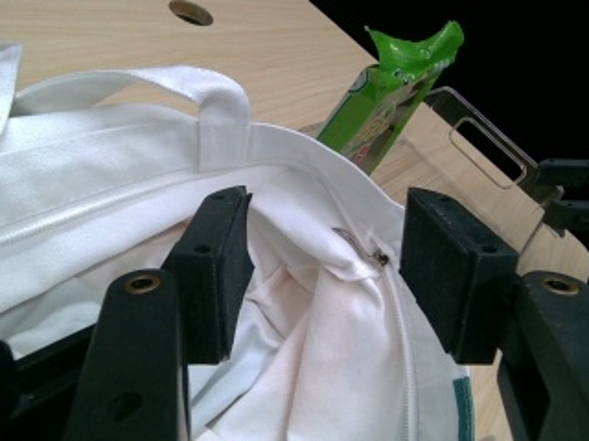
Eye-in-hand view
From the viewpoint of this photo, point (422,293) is ten centimetres away.
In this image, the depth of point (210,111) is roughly eighteen centimetres.
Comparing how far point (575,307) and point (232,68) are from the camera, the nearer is point (575,307).
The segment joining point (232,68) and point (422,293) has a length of thirty-seven centimetres.
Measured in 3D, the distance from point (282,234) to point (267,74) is twenty-seven centimetres.
